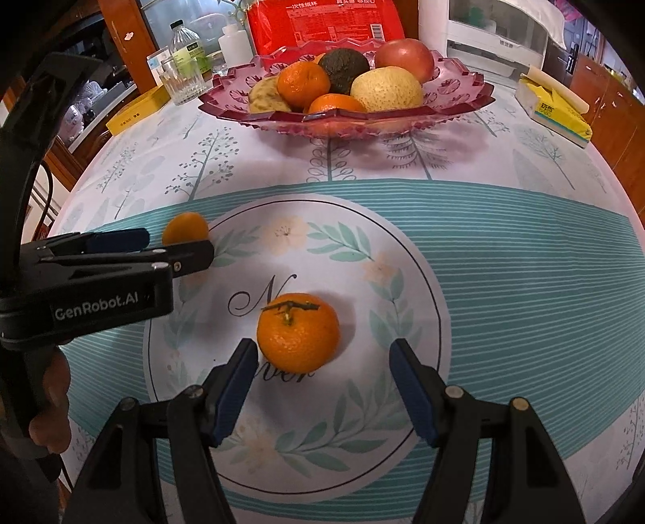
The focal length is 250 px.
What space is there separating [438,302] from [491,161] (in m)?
0.167

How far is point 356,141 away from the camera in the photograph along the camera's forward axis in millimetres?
202

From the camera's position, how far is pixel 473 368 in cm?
11.4

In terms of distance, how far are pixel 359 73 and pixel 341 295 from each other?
21.9cm

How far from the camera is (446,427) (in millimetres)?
59

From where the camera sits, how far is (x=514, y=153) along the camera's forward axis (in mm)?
185

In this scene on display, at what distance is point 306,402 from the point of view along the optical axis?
0.390 feet

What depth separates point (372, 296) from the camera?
14.0 centimetres

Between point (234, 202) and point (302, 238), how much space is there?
7.2cm

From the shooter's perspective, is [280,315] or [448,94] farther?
[448,94]

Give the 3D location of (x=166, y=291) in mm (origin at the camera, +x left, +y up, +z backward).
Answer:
(61, -5, -82)

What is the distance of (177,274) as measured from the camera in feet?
0.378

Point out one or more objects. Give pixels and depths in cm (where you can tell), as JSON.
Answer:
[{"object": "pink glass dish", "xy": [225, 101]}, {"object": "stem", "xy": [289, 306], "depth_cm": 10.6}, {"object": "tissue pack", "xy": [556, 107]}]

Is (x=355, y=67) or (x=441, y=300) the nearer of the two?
(x=441, y=300)

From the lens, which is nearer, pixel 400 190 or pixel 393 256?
pixel 393 256

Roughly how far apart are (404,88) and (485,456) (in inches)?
10.47

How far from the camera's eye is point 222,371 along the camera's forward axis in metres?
0.087

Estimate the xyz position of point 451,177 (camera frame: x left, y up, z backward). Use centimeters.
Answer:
(-10.7, 8.3, -17.3)
